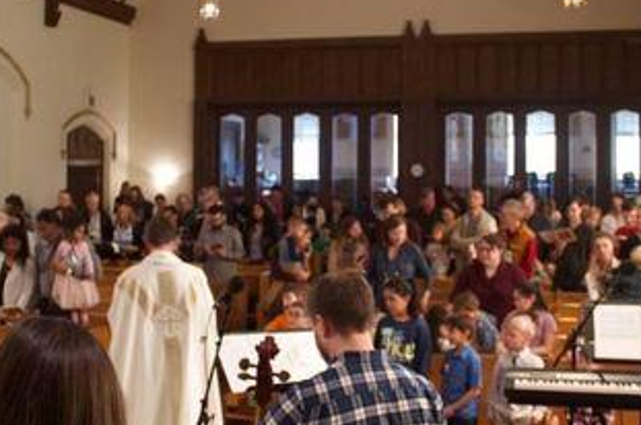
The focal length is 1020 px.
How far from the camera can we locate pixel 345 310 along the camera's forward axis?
115 inches

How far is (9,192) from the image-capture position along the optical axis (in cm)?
1567

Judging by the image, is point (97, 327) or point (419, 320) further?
point (97, 327)

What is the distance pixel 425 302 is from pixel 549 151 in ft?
34.9

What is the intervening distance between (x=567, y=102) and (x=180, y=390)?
1311cm

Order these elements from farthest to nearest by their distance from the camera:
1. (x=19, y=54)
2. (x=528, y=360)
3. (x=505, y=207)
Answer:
(x=19, y=54) > (x=505, y=207) > (x=528, y=360)

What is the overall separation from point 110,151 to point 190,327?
13113mm

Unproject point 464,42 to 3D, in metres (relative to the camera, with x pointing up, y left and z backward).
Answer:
(3.03, -2.57, -18.19)

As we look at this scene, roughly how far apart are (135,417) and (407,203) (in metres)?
12.5

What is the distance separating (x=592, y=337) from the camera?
5819 millimetres

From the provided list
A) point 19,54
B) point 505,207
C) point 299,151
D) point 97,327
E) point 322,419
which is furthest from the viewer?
point 299,151

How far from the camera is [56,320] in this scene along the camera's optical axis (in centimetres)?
158

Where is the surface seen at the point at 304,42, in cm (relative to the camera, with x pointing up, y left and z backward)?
(315, 31, -1885)

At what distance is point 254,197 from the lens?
63.4 ft

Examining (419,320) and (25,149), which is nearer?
(419,320)

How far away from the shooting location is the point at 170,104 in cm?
1944

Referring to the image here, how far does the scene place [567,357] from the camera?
832 cm

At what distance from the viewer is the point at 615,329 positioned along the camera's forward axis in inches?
222

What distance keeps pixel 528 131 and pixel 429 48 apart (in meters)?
2.28

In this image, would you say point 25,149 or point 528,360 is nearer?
point 528,360

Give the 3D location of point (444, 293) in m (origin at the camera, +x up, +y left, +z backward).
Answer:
(-0.86, -1.30, -10.97)

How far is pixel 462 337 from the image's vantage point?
6.37 m

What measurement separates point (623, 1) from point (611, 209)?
382cm
